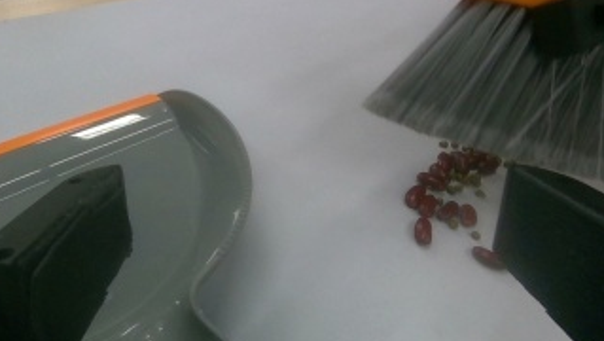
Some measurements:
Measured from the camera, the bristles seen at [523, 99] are 17.6 cm away.
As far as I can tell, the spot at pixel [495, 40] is 16.9 cm from the camera.
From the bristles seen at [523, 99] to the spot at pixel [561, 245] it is 12.0 cm.
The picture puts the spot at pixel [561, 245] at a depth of 7.4 cm.
